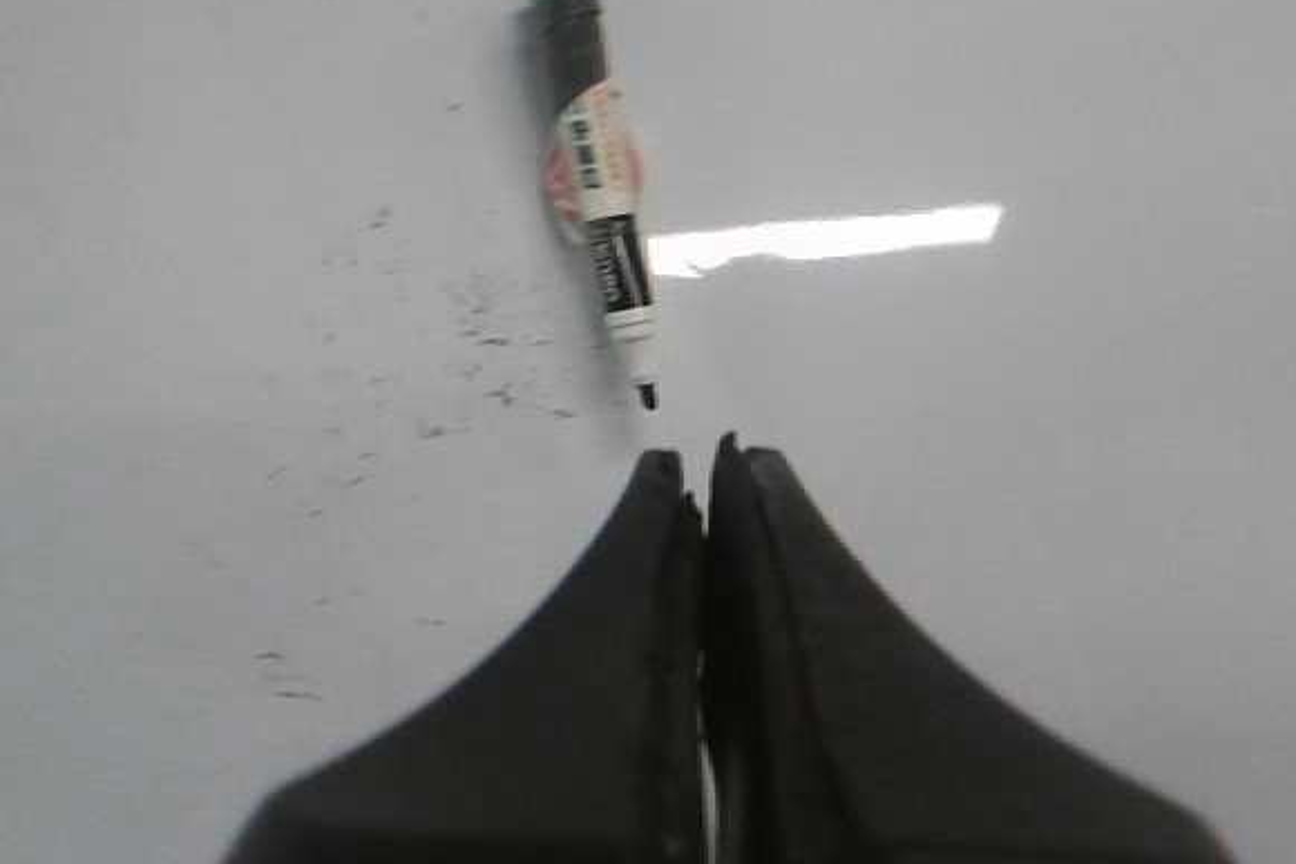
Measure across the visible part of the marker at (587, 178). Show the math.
Real size ≈ 2.9 cm
Opposite edges: (546, 182), (642, 173)
Size in pixels = √((642 − 546)² + (182 − 173)²) = 96 px
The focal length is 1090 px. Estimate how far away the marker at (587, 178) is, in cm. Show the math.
Depth = focal length × real size ÷ size in pixels = 1090 × 2.9 ÷ 96 = 32.9 cm
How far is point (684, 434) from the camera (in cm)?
34.4
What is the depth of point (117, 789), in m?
0.321
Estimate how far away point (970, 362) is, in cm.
35.4
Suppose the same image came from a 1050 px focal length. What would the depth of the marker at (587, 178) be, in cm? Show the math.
Depth = focal length × real size ÷ size in pixels = 1050 × 2.9 ÷ 96 = 31.7 cm
